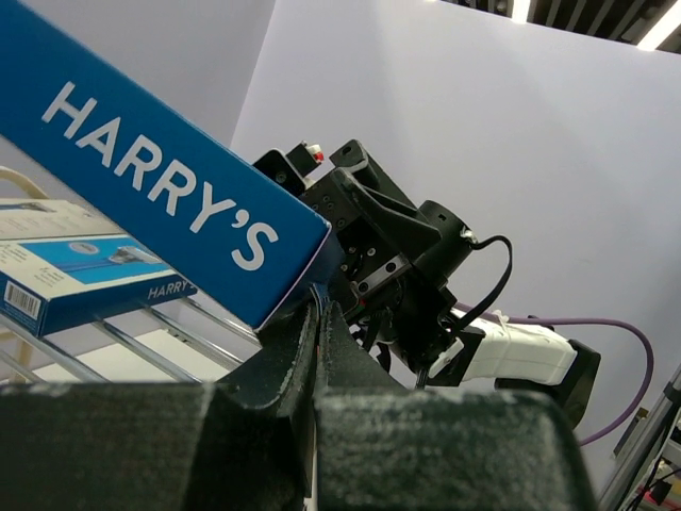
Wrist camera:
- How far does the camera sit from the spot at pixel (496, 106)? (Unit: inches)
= 32.4
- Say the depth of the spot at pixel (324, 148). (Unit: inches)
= 37.0
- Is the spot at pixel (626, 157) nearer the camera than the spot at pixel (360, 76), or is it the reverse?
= spot at pixel (626, 157)
